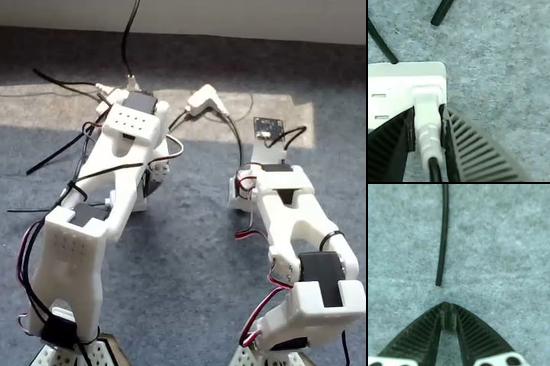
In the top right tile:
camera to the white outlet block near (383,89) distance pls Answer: Roughly 5.6 inches
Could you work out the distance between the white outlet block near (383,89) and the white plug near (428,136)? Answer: Roughly 1.7 inches
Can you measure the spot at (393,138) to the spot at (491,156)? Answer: Roughly 1.5 inches
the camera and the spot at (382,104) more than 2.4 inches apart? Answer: Yes
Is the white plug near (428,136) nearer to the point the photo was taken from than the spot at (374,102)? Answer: Yes
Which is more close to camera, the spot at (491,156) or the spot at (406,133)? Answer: The spot at (491,156)
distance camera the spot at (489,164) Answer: Roughly 3.7 inches
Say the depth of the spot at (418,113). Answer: Roughly 4.9 inches
